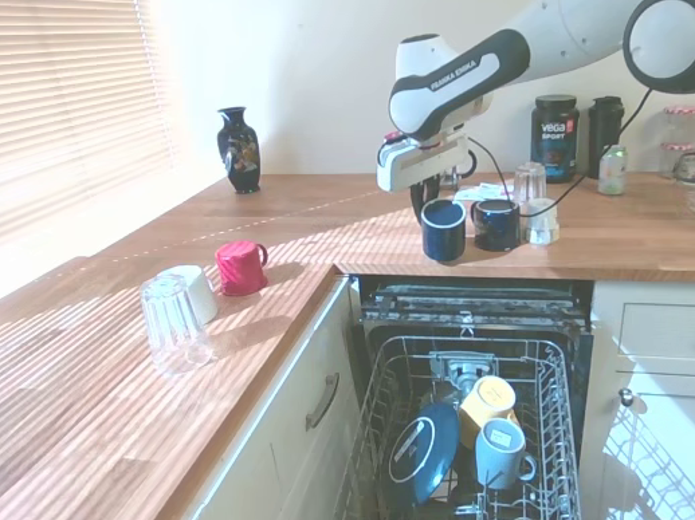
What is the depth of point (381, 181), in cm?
94.6
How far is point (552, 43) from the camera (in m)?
0.638
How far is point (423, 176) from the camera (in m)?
0.985
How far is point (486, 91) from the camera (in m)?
0.696
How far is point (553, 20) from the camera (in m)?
0.628
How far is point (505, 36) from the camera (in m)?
0.651
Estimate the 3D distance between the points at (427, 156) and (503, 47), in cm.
34.0
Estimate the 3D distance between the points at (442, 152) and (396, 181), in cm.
11.4
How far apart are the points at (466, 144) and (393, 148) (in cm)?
16.6
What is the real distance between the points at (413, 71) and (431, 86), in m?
0.137
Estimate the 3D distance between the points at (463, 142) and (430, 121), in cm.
25.9
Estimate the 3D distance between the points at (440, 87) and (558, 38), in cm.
16.9
